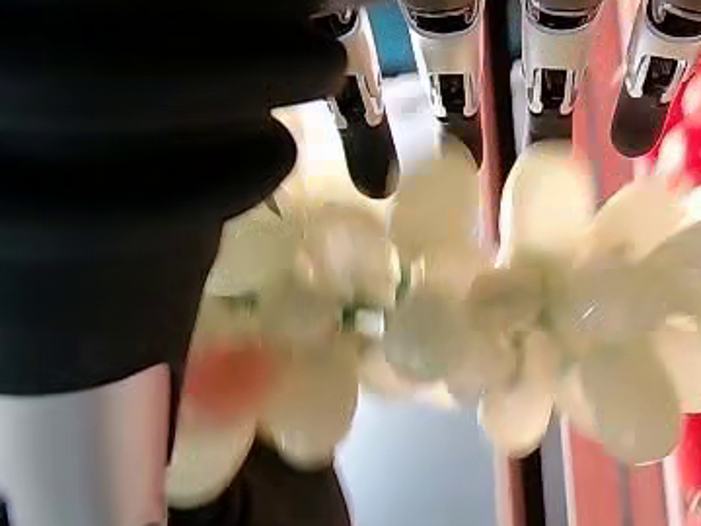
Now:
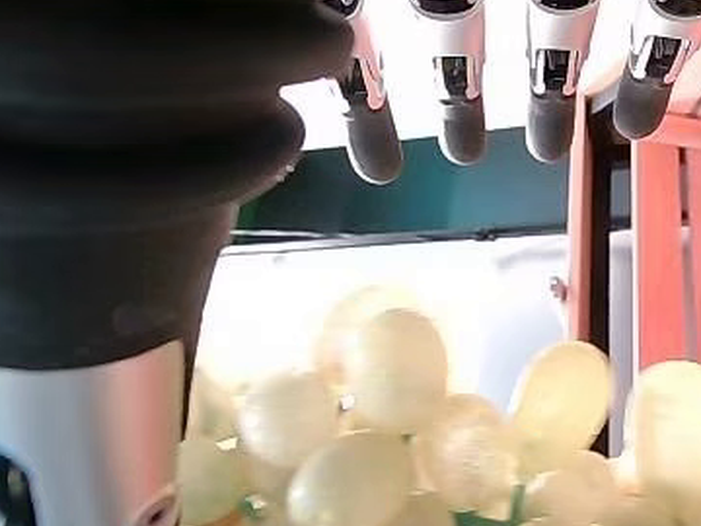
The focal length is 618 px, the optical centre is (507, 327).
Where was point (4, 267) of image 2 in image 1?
on the gripper
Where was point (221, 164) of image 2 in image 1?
on the gripper
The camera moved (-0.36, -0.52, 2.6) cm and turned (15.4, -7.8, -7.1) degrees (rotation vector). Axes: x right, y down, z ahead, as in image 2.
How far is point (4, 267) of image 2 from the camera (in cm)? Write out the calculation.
Match in image 1: it moves with the camera, so can't triangulate
Estimated depth ~ 5.9 cm
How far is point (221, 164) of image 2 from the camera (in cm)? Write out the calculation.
Match in image 1: it moves with the camera, so can't triangulate
Estimated depth ~ 6.3 cm
